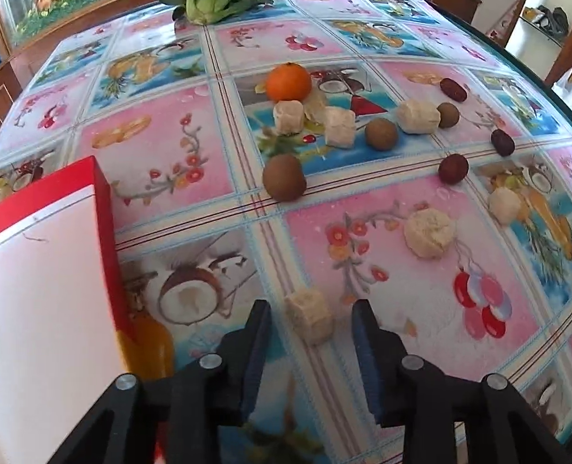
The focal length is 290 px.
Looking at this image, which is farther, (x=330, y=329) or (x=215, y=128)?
(x=215, y=128)

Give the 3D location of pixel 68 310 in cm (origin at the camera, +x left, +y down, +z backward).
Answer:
(11.8, 4.1, -11.8)

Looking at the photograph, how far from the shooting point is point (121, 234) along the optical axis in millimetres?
148

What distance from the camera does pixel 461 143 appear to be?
192 mm

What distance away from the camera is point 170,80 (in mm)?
228

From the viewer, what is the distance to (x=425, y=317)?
4.93 inches

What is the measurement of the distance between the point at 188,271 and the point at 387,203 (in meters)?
0.116

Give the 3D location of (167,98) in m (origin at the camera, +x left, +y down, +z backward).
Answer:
(0.104, -0.114, -0.212)

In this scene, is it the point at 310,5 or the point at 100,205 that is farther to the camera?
the point at 310,5

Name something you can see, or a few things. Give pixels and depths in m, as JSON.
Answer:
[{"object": "orange", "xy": [288, 82], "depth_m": 0.183}, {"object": "table", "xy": [163, 154], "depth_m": 0.179}]

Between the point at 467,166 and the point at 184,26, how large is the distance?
0.391 m

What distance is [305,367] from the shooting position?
4.55 inches

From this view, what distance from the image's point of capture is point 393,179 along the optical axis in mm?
169

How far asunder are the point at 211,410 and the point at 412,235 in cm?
12.1

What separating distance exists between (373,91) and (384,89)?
14 millimetres

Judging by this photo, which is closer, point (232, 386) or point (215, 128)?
point (232, 386)

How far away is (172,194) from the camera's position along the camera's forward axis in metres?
0.162

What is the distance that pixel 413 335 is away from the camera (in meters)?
0.121
